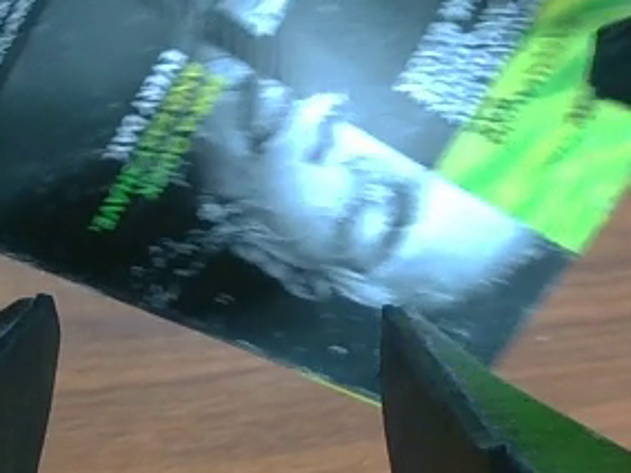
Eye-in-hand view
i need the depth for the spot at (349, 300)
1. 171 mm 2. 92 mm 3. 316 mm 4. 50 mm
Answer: 1
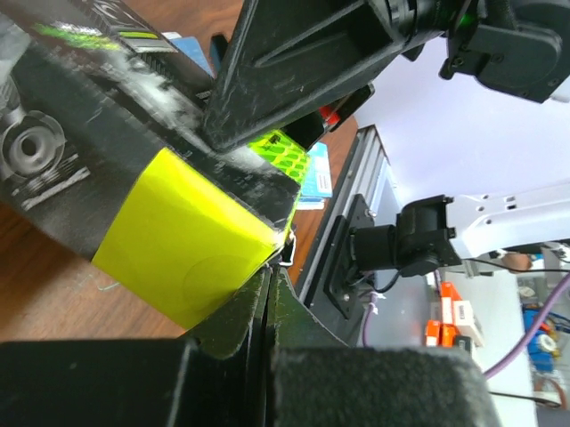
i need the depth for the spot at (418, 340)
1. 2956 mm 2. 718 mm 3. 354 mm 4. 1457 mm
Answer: 2
